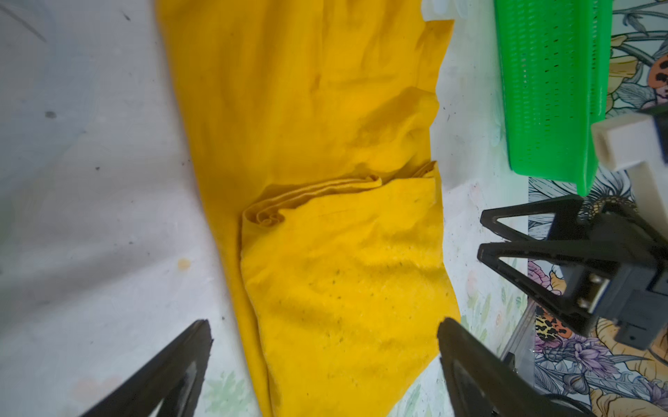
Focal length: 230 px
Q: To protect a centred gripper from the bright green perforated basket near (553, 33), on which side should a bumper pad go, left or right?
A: right
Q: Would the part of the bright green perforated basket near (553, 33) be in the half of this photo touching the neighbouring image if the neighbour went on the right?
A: yes
